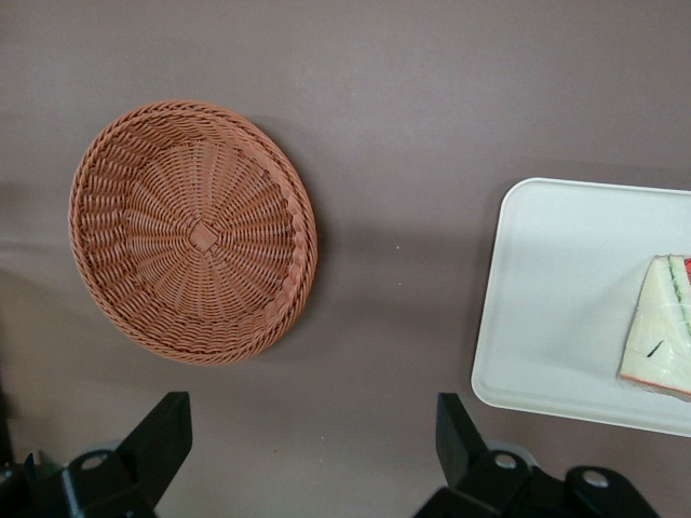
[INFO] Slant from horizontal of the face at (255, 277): 7 degrees
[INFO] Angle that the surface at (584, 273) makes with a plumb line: 90 degrees
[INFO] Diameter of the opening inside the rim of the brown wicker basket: 27.2cm
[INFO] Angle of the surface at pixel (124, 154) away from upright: 33 degrees
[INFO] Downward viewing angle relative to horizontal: 74 degrees
